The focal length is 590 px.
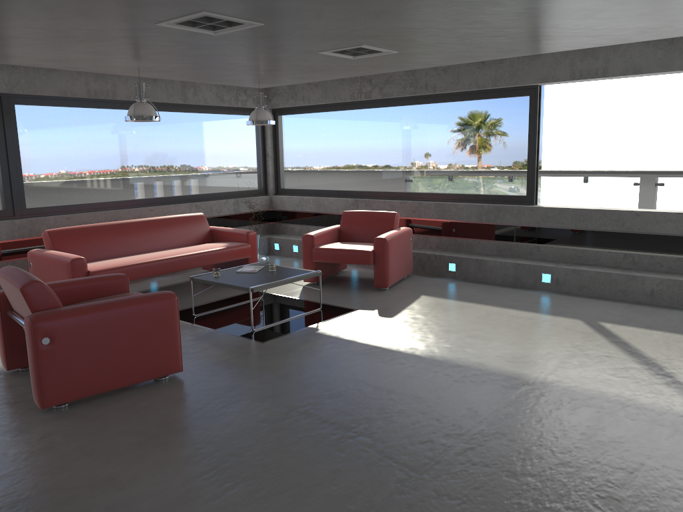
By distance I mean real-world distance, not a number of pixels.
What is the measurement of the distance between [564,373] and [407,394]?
50.2 inches

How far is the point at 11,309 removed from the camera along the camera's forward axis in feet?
15.2

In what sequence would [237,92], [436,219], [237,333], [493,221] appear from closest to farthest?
[237,333]
[493,221]
[436,219]
[237,92]

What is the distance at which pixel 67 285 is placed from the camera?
489cm

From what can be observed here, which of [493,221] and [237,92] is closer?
[493,221]

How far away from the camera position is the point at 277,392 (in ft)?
13.9

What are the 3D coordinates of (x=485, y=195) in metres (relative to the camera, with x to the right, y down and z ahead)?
(1.94, -0.82, 7.99)

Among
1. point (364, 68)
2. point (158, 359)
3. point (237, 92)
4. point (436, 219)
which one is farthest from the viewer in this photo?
point (237, 92)

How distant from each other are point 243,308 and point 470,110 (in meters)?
4.07

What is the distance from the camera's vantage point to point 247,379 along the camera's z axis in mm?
4489

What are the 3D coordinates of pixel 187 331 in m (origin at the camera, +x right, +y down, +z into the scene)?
(-1.50, 0.73, 5.77)

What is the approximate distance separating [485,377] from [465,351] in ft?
1.94

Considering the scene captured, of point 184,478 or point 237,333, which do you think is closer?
point 184,478

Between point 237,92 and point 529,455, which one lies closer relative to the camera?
point 529,455

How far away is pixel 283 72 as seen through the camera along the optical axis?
7.03m

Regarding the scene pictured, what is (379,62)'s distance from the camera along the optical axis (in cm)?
641

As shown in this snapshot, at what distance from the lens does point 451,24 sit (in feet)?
15.0

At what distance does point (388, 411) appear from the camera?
3.89 meters

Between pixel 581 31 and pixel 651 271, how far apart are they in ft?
9.90

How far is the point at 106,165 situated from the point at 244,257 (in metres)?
2.35

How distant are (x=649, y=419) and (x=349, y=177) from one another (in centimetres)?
648

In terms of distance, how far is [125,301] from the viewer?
4.24 m

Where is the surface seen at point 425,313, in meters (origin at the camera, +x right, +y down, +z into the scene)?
(0.88, 0.61, 6.21)
